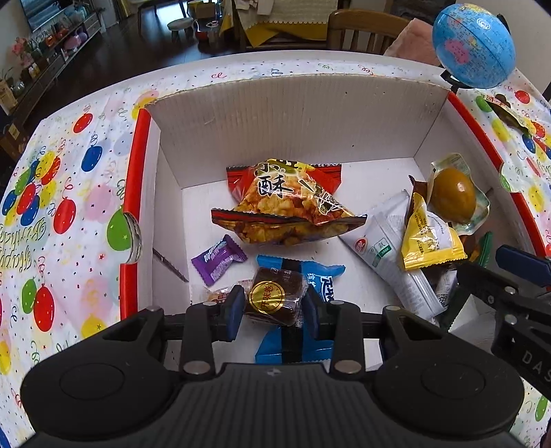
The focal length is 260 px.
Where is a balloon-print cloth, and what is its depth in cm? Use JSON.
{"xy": [64, 231], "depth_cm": 22.2}
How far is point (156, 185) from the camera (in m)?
0.164
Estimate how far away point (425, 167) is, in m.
0.249
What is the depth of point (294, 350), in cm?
15.3
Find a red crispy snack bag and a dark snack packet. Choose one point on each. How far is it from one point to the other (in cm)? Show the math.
Red crispy snack bag: at (288, 206), depth ≈ 16.5 cm
Dark snack packet: at (276, 293), depth ≈ 13.4 cm
Offset across the image ≈ 4.9 cm
Depth offset = 16.5 - 13.4 = 3.1 cm
Straight-line distance = sqrt(offset across the image^2 + depth offset^2) = sqrt(4.9^2 + 3.1^2) = 5.8 cm
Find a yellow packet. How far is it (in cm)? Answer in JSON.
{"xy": [429, 243], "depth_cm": 15.1}
